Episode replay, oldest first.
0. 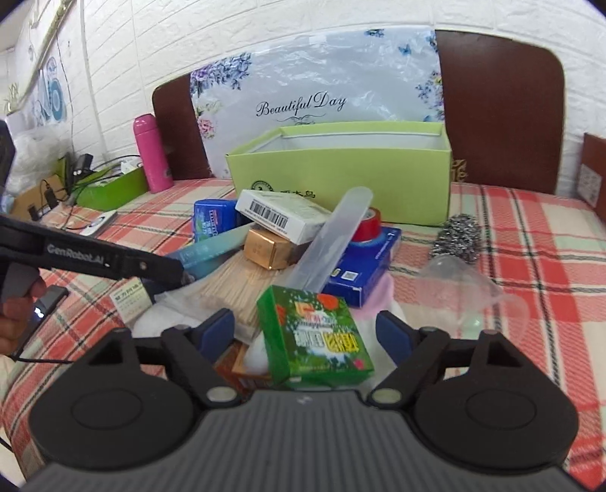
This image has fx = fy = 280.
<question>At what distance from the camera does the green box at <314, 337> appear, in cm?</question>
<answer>14.9</answer>
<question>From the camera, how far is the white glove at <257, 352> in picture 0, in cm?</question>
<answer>15.2</answer>
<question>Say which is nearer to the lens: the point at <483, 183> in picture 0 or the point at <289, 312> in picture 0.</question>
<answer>point at <289, 312> in picture 0</answer>
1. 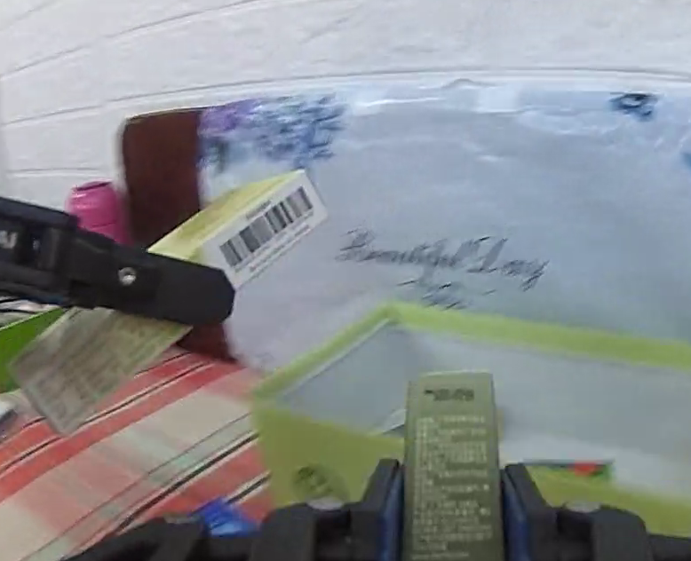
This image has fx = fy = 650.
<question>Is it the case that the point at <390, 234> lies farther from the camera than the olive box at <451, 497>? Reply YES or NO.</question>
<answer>YES.</answer>
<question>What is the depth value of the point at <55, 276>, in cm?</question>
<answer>16.2</answer>
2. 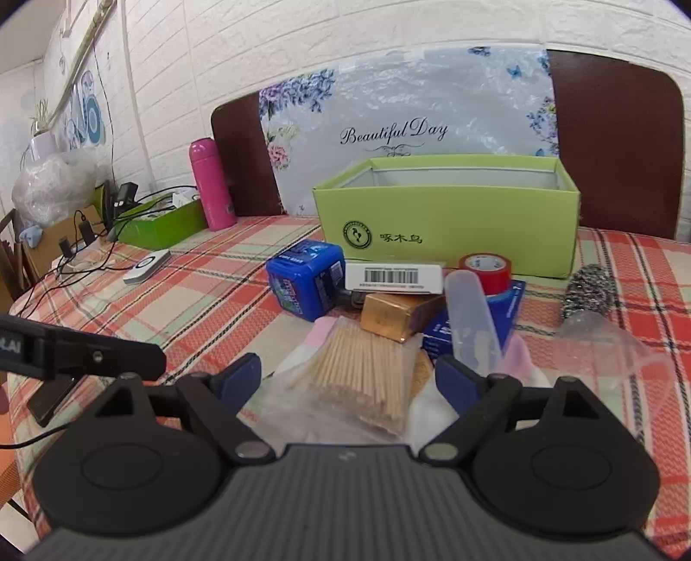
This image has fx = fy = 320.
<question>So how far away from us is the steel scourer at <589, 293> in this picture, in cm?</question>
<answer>19.7</answer>
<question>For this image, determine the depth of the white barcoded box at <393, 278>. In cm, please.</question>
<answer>21.2</answer>
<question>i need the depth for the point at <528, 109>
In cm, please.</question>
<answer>32.4</answer>
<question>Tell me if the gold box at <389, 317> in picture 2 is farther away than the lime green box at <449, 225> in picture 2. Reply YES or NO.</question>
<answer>NO.</answer>
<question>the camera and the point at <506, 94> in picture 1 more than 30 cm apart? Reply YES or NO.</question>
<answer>YES.</answer>
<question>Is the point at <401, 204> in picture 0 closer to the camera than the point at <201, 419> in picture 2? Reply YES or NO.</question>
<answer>NO.</answer>
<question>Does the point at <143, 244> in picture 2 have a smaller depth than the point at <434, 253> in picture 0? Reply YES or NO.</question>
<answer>NO.</answer>
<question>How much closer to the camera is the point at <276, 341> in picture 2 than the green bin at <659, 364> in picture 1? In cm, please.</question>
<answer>10.8</answer>
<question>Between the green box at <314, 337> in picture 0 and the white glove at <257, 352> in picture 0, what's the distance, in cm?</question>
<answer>3.4</answer>
